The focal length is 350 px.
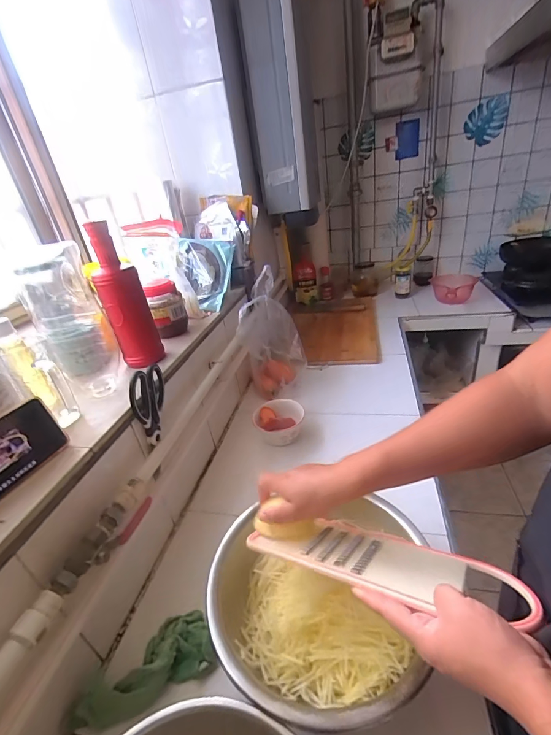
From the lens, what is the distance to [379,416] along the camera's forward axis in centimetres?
80.1

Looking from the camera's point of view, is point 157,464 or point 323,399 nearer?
point 157,464

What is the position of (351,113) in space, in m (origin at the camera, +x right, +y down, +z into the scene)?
(0.307, -1.029, 1.401)

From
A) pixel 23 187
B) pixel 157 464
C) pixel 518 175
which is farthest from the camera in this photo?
pixel 518 175

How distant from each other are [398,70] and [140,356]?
1419 mm

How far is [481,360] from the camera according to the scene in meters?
1.349

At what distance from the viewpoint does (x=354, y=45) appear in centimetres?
128.3

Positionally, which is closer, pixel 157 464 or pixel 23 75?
pixel 157 464

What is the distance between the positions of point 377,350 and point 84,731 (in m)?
0.970

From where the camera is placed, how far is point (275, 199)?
3.611ft

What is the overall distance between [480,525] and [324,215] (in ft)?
4.642

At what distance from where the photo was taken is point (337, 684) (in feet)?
1.219

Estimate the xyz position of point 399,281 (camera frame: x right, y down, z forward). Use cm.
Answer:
(51.0, -35.4, 141.9)

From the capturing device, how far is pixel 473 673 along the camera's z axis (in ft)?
0.784

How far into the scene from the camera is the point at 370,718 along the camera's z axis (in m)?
0.303

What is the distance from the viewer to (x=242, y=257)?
40.51 inches

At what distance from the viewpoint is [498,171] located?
140.4 cm

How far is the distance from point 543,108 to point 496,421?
1.603m

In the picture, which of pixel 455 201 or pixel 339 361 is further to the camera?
pixel 455 201

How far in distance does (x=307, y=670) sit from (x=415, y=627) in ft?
0.623

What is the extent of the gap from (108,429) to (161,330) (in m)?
0.294

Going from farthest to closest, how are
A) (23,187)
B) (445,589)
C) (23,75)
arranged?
1. (23,75)
2. (23,187)
3. (445,589)

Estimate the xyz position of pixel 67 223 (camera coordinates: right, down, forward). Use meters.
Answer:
(-0.673, -0.465, 1.116)
